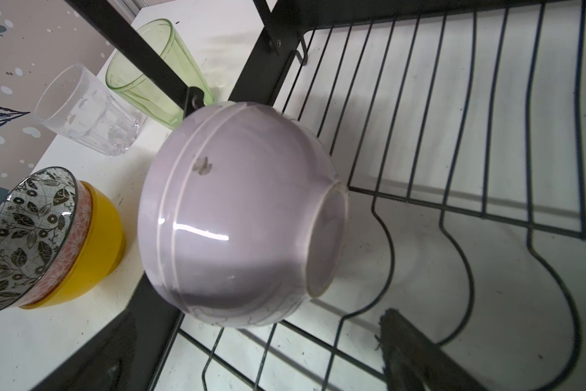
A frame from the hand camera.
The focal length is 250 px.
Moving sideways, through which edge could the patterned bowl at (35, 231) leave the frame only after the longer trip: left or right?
right

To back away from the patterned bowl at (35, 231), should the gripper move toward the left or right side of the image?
right

